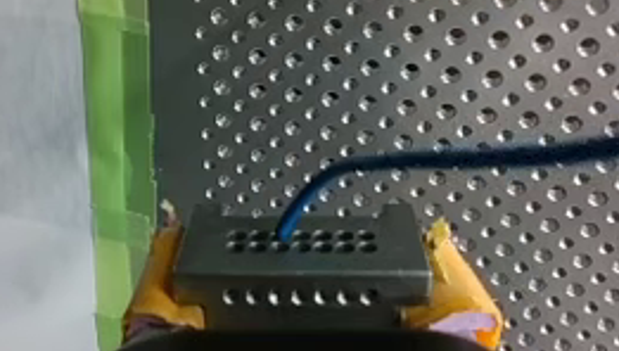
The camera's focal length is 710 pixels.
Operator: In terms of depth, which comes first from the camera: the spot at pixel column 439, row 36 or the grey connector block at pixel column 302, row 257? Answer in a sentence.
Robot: Comparing how far the spot at pixel column 439, row 36 and the grey connector block at pixel column 302, row 257 are from the camera, the nearer is the grey connector block at pixel column 302, row 257.
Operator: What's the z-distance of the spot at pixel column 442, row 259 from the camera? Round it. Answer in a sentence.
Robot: The estimated depth of the spot at pixel column 442, row 259 from the camera is 5 in.
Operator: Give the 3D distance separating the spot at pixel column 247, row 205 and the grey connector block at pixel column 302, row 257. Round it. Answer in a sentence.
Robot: The 3D distance between the spot at pixel column 247, row 205 and the grey connector block at pixel column 302, row 257 comes to 12 in.
